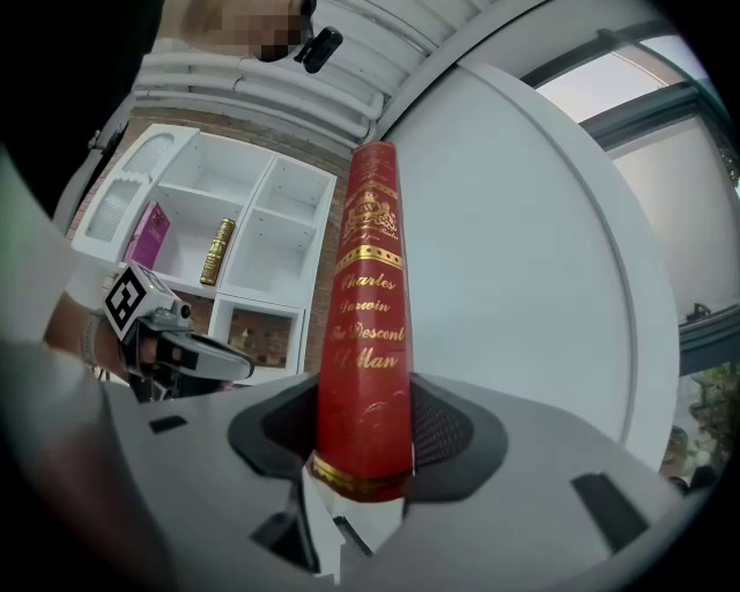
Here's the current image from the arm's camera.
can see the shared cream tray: no
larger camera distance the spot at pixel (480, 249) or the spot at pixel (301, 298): spot at pixel (301, 298)
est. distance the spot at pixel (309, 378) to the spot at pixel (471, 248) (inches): 20.7
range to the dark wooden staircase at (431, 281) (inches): no dark wooden staircase in view
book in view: yes
